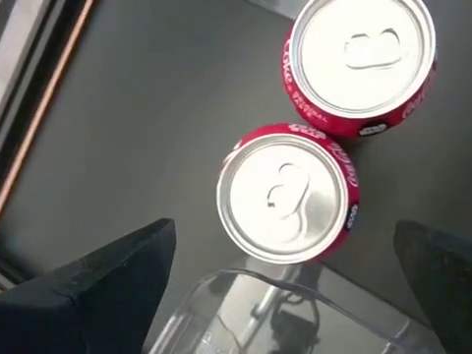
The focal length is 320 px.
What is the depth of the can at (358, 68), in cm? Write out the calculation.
Physical size ≈ 6.0 cm
Edge pixels: (281, 68), (436, 68)
Size in the image = 436 - 281 = 155 px
Depth = focal length × physical size / size in the image = 320 × 6.0 / 155 = 12.4 cm
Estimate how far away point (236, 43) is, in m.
0.25
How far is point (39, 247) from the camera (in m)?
0.30
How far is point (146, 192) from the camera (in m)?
0.27
